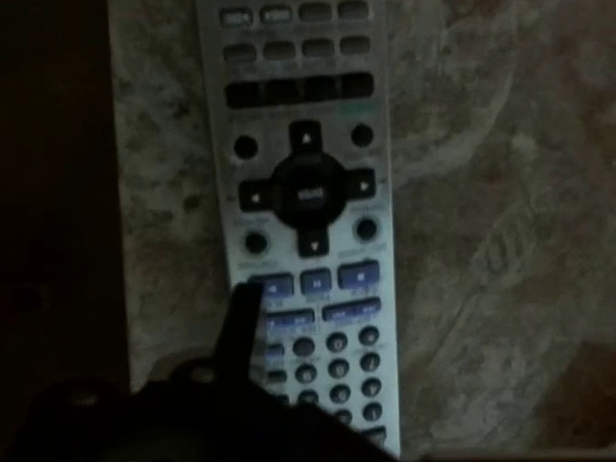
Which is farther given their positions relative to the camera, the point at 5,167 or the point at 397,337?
the point at 5,167

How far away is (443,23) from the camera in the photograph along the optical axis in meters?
0.200

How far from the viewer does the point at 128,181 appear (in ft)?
0.652

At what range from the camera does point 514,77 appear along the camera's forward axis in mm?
208

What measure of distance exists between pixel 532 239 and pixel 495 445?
0.256ft

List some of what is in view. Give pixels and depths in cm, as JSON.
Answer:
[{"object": "counter", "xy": [512, 194], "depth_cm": 21.9}, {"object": "grey remote", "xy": [303, 178], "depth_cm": 17.9}]

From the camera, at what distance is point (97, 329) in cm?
77.2

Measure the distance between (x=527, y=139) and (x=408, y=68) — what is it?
0.047m

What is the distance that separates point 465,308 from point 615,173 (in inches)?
2.69

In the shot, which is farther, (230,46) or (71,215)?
(71,215)

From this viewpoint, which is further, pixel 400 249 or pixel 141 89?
pixel 400 249

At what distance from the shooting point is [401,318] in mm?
223

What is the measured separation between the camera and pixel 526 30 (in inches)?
8.06

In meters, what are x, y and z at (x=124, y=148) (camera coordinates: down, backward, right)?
(-0.024, -0.196, -0.053)

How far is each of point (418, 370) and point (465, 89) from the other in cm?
9.6

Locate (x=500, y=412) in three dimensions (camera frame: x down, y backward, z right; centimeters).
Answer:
(6.5, -24.0, 6.9)

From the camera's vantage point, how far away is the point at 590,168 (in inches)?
8.70

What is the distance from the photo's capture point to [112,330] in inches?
30.51
